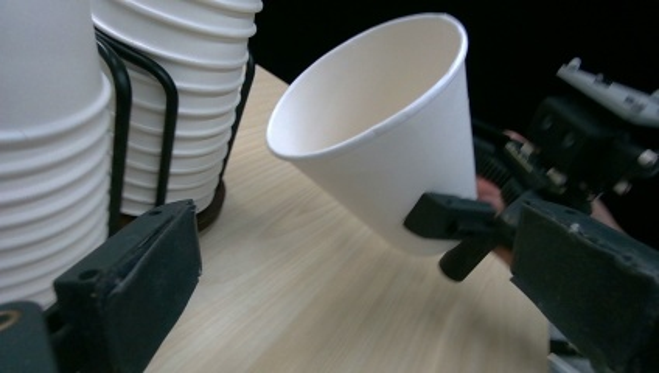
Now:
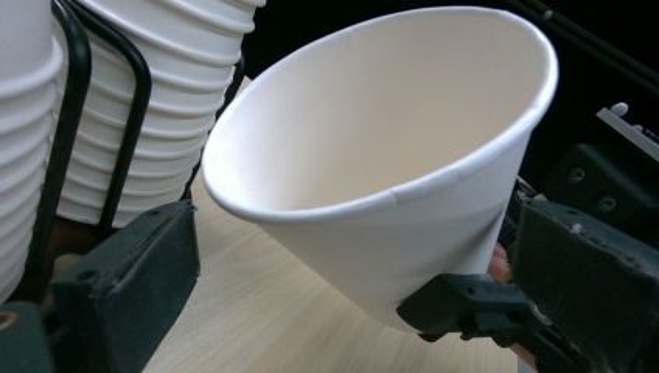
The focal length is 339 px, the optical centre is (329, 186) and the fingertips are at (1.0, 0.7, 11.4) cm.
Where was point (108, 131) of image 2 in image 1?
[150, 138]
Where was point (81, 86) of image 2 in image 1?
[126, 107]
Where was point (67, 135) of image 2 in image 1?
[121, 148]
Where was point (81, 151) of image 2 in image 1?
[133, 158]
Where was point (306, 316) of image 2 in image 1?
[338, 278]
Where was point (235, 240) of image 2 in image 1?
[269, 218]
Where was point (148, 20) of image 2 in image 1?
[169, 43]
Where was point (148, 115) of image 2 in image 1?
[179, 121]
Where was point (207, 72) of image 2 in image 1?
[222, 77]
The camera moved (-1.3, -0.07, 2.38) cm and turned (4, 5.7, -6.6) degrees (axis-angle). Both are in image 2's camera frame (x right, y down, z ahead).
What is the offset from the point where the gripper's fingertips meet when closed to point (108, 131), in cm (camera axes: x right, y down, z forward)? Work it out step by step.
In image 1: (150, 138)
Lens distortion: small
Without the rotation = (150, 138) rotated by (-4, -5.7, 6.6) degrees = (112, 137)
Disparity in y = 137 - 131 = 6 px, too small to triangulate
Depth ≈ 15.7 cm
Right of the camera ≈ -10.4 cm
Down from the camera ≈ -2.6 cm
From the fingertips = (right, down, depth) - fingertips = (-10.4, -2.6, 15.7) - (1.0, 0.7, 11.4) = (-11.4, -3.3, 4.3) cm
Would the fingertips close on that exact spot? no
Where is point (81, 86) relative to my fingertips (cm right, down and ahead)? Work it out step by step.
In image 1: (126, 107)
Lens distortion: small
Without the rotation = (126, 107) rotated by (-4, -5.7, 6.6) degrees = (91, 101)
Disparity in y = 101 - 86 = 15 px
Pixels from centre = 101 - 186 = -85 px
Depth = (focal length × move down - pixels from centre × move ahead) / disparity = (339 × (-0.07) - (-85) × 2.38) / 15 = (-23.73 - (-202.3)) / 15 = 178.57 / 15 = 11.9 cm
Right of the camera = (x - centre x) × depth / focal length = (81 - 329) × 11.9 / 339 = -8.7 cm
Down from the camera = (y - centre y) × depth / focal length = (86 - 186) × 11.9 / 339 = -3.5 cm
From the fingertips = (right, down, depth) - fingertips = (-8.7, -3.5, 11.9) - (1.0, 0.7, 11.4) = (-9.7, -4.2, 0.5) cm
Would the fingertips close on that exact spot? no
